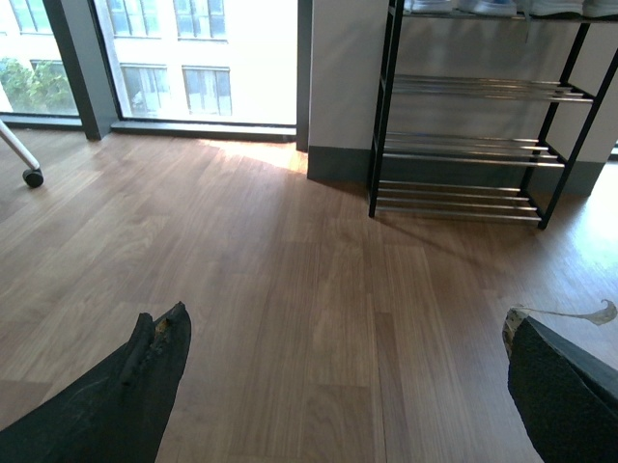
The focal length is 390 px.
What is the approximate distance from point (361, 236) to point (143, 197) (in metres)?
0.685

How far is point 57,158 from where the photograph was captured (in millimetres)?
1449

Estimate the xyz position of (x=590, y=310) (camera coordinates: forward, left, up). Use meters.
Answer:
(0.796, -0.589, -0.153)

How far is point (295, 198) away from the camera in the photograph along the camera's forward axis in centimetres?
119.8

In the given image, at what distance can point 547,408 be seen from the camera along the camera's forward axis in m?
0.081

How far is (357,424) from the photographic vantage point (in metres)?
0.595

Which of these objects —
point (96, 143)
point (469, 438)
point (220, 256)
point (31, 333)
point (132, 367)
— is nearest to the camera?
point (132, 367)

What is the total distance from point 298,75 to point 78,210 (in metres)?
0.894

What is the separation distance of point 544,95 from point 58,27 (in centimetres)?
168.6

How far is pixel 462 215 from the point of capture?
1.111 metres

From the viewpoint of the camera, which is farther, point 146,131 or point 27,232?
point 146,131

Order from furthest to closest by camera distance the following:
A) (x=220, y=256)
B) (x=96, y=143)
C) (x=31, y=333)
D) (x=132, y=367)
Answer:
(x=96, y=143) → (x=220, y=256) → (x=31, y=333) → (x=132, y=367)

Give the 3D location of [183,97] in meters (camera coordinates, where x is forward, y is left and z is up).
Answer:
(1.747, 0.567, 0.635)

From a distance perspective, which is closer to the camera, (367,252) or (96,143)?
(367,252)

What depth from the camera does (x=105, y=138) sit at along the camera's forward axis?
164.8cm

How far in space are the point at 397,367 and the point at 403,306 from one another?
155 mm

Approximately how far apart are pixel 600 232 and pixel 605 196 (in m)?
0.277

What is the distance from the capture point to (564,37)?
1.065 meters

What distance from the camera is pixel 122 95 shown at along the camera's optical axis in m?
1.738

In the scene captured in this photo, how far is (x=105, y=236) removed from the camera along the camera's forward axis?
39.53 inches

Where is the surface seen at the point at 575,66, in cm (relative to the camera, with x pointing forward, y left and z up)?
(108.1, -75.5, 48.5)

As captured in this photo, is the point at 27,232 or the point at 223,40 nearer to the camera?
the point at 27,232

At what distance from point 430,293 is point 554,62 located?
81.9cm
